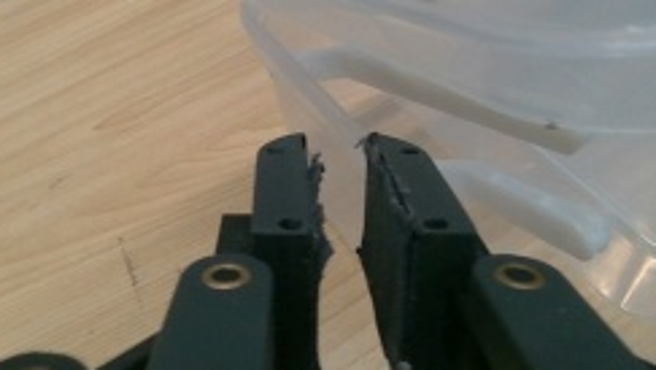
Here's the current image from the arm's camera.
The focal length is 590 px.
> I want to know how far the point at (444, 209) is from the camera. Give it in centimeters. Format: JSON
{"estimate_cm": 8.5}
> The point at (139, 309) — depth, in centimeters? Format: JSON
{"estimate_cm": 25.6}
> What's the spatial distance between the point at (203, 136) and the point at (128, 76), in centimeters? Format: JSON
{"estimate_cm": 7.7}
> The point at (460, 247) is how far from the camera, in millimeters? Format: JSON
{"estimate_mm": 79}
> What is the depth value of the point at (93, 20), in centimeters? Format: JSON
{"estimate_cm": 38.6}
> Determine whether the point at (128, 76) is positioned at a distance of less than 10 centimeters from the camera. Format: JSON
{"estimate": false}
